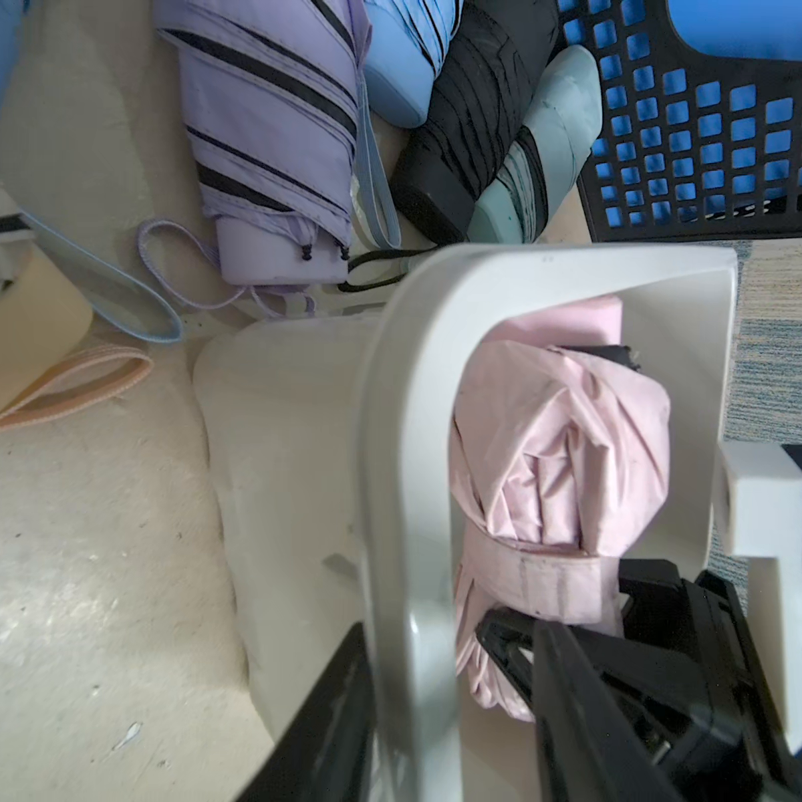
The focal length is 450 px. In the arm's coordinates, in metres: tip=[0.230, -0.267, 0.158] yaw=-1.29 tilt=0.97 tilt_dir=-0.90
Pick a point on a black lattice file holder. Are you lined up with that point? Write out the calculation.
Black lattice file holder: at (739, 148)
Spot straight below the gripper: (182, 494)
Offset right in the image ≈ 0.323 m
Offset up in the image ≈ 0.175 m
Image right, in the arm's axes = (cos(yaw), sin(yaw)) = (cos(-1.29), sin(-1.29)) = (0.277, -0.961)
Image up, in the arm's axes = (-sin(yaw), cos(yaw)) = (0.961, 0.277)
Move = offset right × image right + offset up × image up = 0.323 × (0.277, -0.961) + 0.175 × (0.961, 0.277) = (0.258, -0.262) m
New position = tip + move = (0.230, -0.267) + (0.258, -0.262) = (0.488, -0.529) m
Length of the move = √(0.258² + (-0.262)²) = 0.368 m
Lined up (within 0.02 m)? 0.368 ≥ 0.02, so no
